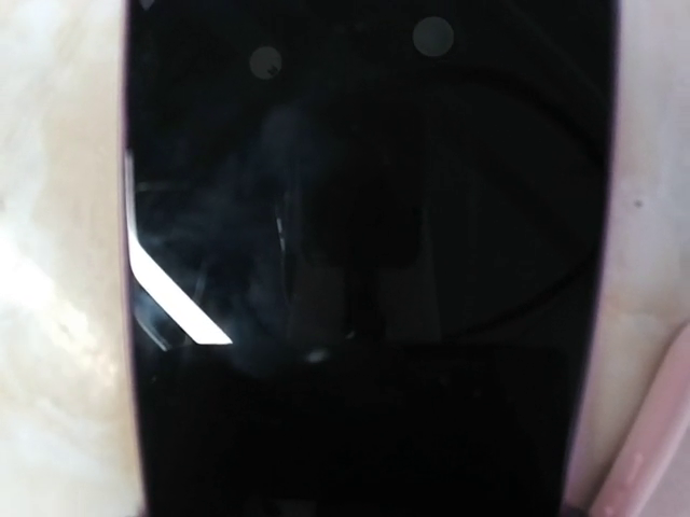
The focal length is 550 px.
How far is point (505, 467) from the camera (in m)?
0.09
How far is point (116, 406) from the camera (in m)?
0.09
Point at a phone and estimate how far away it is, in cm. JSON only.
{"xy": [368, 198], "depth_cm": 8.0}
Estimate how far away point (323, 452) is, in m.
0.09
